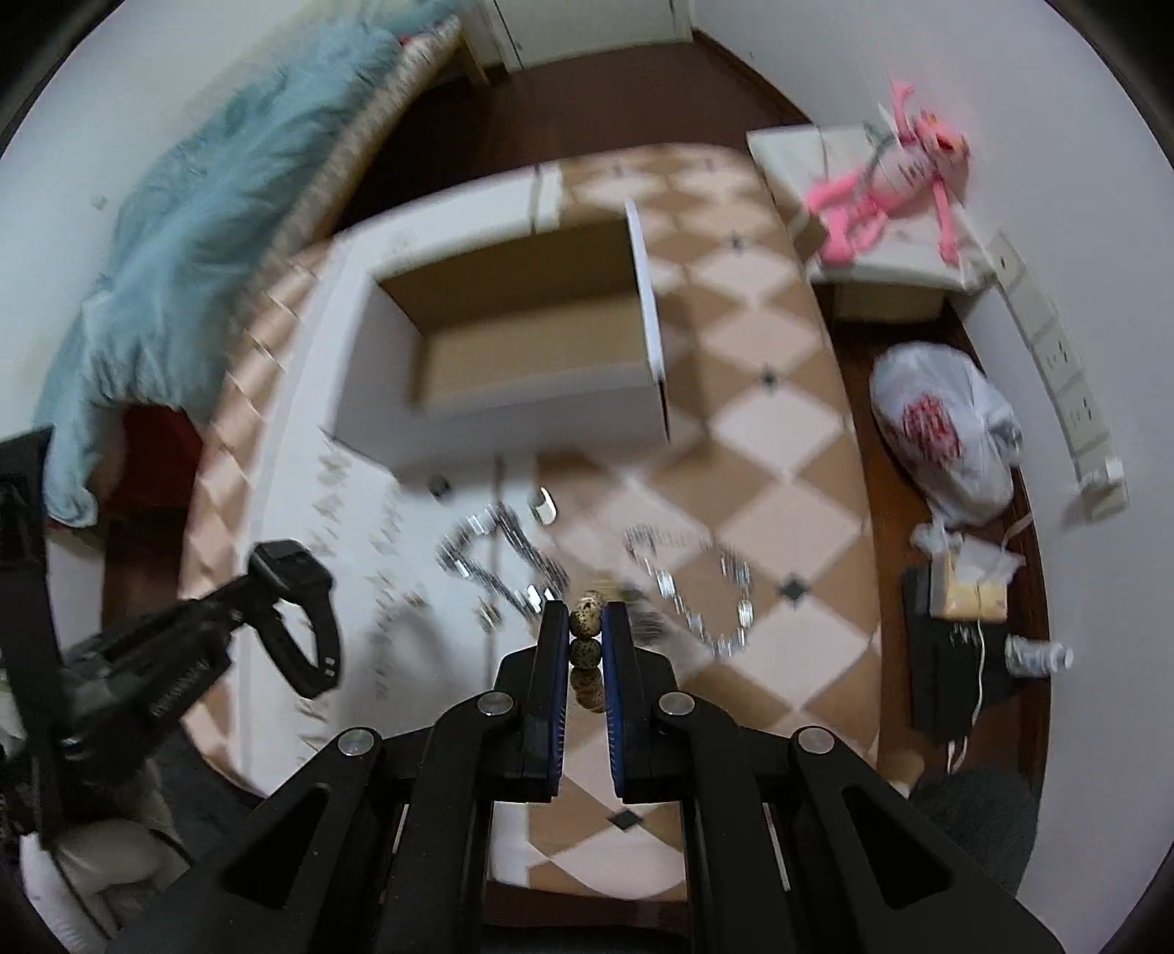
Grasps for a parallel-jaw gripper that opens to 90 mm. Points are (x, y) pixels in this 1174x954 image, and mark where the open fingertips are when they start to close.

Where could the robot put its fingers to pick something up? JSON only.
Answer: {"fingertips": [[497, 387], [516, 465]]}

